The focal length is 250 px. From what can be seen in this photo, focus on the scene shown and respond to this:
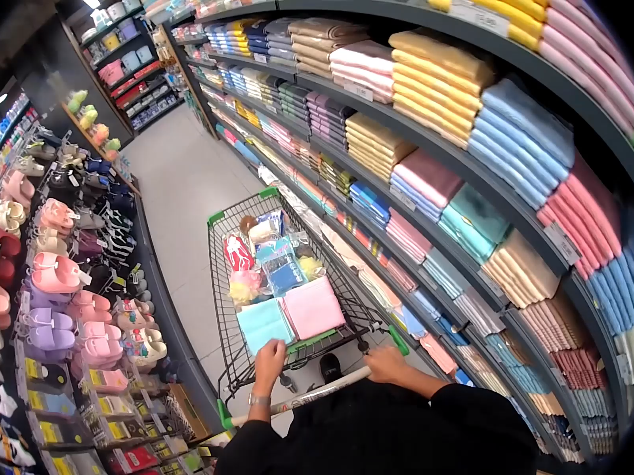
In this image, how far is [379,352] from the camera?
533mm

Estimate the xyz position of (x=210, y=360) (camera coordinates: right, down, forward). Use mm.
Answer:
(-747, 874, 1448)

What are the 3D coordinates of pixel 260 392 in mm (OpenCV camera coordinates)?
(-122, 345, 453)

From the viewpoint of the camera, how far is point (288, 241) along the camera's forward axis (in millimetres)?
987

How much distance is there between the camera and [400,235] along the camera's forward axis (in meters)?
0.868

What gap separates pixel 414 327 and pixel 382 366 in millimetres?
813

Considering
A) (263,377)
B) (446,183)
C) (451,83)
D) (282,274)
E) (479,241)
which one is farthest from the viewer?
(282,274)

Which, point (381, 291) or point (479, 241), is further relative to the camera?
point (381, 291)

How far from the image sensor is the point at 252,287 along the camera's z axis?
87.3cm

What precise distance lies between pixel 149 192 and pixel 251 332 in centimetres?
239.7

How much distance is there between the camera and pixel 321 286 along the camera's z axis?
85.9 centimetres

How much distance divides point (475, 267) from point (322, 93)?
0.699 meters

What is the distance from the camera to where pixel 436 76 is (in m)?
0.352

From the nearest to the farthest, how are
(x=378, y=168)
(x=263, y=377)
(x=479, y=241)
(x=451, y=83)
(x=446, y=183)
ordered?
(x=451, y=83), (x=263, y=377), (x=479, y=241), (x=446, y=183), (x=378, y=168)

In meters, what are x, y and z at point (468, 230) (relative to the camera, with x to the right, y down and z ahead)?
(0.398, -0.021, 0.551)

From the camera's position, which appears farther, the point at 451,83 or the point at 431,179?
the point at 431,179

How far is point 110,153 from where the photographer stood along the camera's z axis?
69.43 inches

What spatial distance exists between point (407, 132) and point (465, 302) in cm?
60.3

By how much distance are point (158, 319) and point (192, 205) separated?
108.5 centimetres

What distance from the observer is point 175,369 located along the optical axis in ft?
4.183

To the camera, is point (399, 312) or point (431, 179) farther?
point (399, 312)

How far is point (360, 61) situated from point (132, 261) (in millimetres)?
2181

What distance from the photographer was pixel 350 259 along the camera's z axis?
1374 mm
